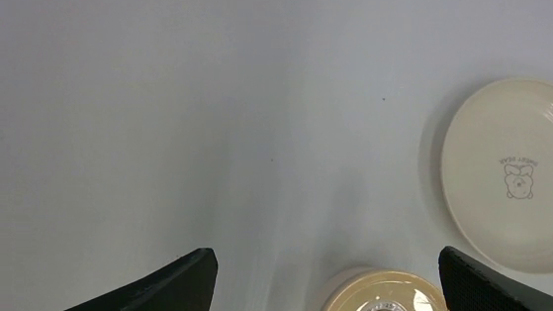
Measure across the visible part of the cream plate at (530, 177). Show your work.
Physical span ≈ 19.5 cm
Opposite edges: (529, 80), (529, 271)
Span in the image = 271 − 80 = 191 px
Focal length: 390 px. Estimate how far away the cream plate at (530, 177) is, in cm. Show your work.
Distance from the camera = focal length × physical span ÷ span in the image = 390 × 19.5 ÷ 191 = 39.8 cm
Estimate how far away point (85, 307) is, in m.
0.089
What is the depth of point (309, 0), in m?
0.379
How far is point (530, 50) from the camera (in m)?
0.420
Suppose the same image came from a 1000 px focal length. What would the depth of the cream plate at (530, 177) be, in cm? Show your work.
Distance from the camera = focal length × physical span ÷ span in the image = 1000 × 19.5 ÷ 191 = 102.1 cm
